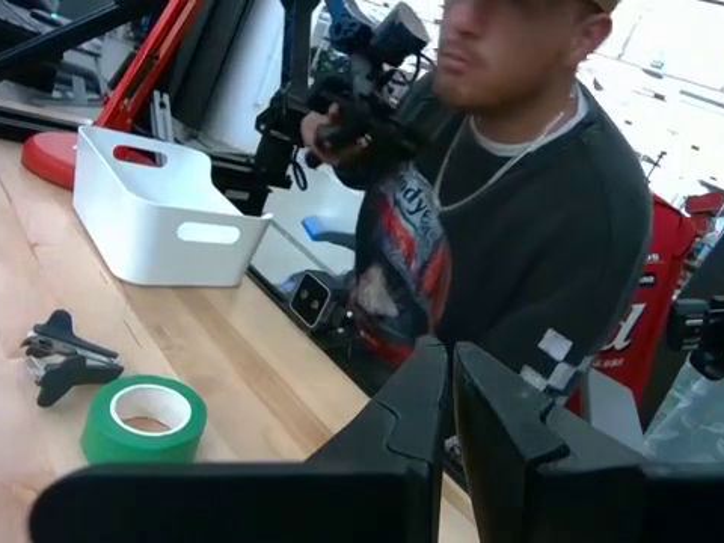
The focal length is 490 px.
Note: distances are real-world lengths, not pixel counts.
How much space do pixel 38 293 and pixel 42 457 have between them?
0.459ft

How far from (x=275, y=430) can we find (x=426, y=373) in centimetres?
28.0

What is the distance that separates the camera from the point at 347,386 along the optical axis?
421 millimetres

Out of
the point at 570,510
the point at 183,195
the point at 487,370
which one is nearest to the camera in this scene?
the point at 570,510

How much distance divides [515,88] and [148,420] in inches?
16.06

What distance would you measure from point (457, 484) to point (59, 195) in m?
0.467

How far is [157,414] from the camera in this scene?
0.309 metres

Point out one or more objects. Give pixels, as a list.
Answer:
- person (522, 227)

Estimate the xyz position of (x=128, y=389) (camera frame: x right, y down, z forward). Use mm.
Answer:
(-136, 70, 298)

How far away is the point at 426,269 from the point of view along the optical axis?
1.602 ft

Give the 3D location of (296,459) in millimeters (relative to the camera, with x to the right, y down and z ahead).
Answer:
(-43, 125, 327)

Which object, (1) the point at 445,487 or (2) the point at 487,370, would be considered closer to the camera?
(2) the point at 487,370

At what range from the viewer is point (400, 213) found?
50.8 centimetres

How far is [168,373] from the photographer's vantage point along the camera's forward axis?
34.3 cm

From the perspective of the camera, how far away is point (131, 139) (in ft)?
1.810

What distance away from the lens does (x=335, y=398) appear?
0.401m

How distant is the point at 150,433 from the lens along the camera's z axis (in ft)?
0.902

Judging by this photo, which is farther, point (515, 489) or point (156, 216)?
point (156, 216)
